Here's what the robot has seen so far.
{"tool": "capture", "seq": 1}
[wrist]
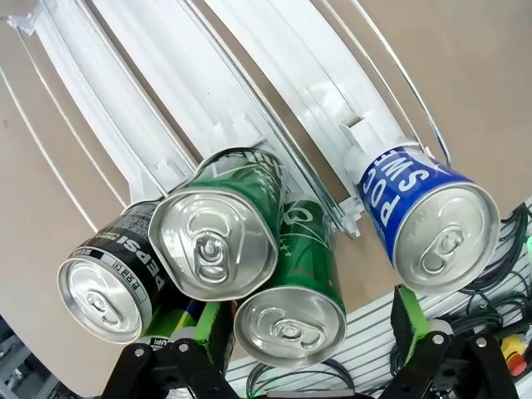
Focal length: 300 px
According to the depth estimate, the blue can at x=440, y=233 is 10.4 centimeters from the camera.
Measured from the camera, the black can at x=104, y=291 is 12.7 centimeters away.
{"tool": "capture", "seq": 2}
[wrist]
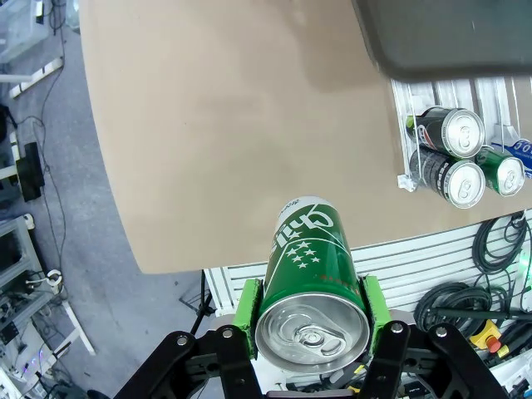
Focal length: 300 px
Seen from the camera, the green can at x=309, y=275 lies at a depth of 11.9 centimeters.
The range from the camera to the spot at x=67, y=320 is 182.6 centimeters.
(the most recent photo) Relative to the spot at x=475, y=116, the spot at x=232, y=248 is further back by 23.9 centimeters.
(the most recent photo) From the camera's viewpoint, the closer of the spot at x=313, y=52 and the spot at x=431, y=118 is the spot at x=431, y=118.
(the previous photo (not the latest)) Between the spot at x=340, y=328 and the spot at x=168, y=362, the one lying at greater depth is the spot at x=340, y=328.
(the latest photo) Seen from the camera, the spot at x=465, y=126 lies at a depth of 27.1 centimeters.
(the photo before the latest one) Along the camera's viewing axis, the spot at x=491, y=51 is 18.9 centimeters out.
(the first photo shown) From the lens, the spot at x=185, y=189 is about 11.1 centimeters away.
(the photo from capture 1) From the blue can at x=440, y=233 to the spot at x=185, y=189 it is 10.1 centimeters.
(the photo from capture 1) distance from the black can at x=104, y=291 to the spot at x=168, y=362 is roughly 5.7 centimeters
